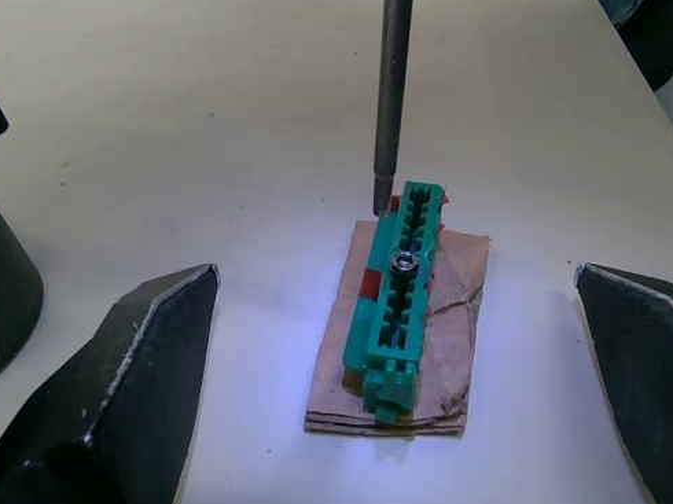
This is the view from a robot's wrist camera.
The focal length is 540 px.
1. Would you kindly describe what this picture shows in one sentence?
A green plastic part with a small metal screw in it rests on a piece of brown cardboard on a pale table, with a dark rod above it and black gripper fingers on either side.
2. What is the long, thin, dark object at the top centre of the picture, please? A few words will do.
A dark metal rod
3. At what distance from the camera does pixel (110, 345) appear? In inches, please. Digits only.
2.8
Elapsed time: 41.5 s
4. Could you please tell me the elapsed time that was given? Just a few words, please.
41.5 seconds
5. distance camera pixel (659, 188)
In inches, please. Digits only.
5.0
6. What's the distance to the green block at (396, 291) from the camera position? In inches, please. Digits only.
3.9
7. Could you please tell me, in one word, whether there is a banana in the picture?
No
